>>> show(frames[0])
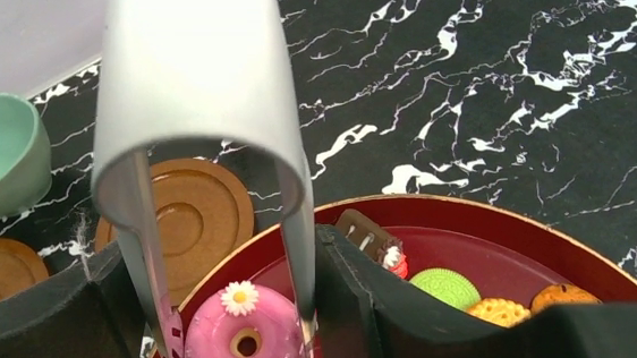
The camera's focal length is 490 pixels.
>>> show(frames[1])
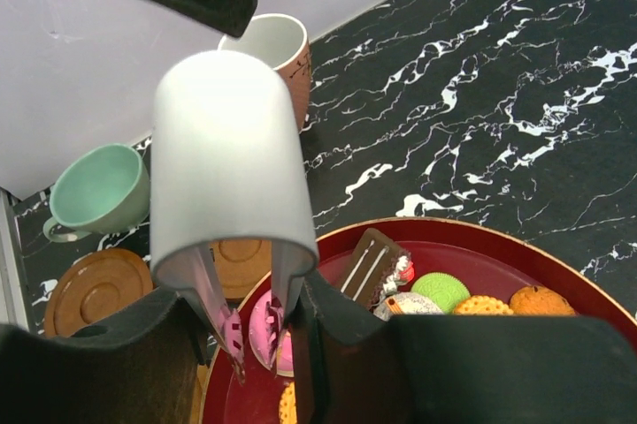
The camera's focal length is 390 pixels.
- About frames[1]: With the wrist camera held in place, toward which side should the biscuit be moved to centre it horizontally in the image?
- left
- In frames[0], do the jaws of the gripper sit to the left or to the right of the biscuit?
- left
